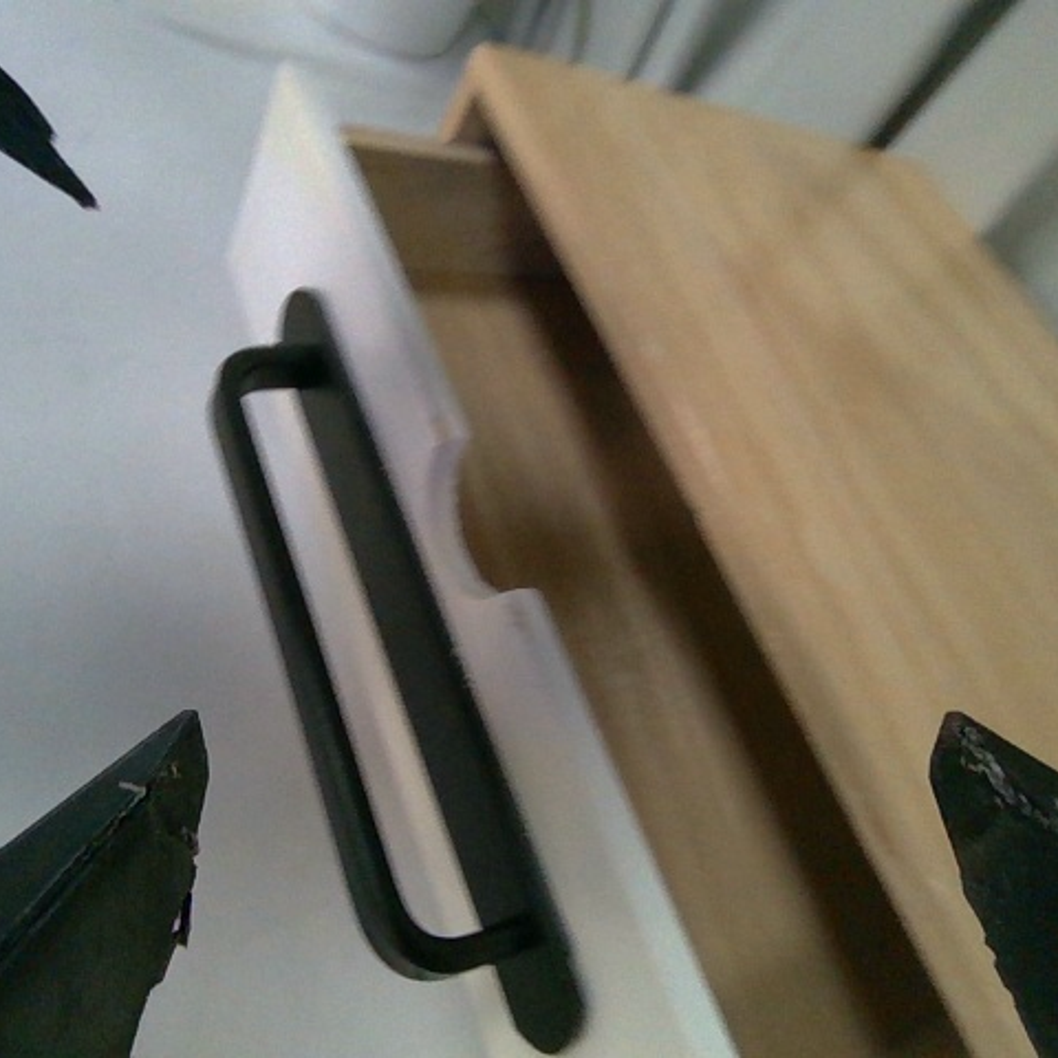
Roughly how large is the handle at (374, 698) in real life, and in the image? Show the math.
Real size ≈ 16.2 cm
Endpoints: (242, 353), (477, 967)
Apparent size = √((477 − 242)² + (967 − 353)²) = 657 px
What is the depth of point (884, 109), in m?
0.440
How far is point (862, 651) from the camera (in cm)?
20.9
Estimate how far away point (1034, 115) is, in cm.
38.5
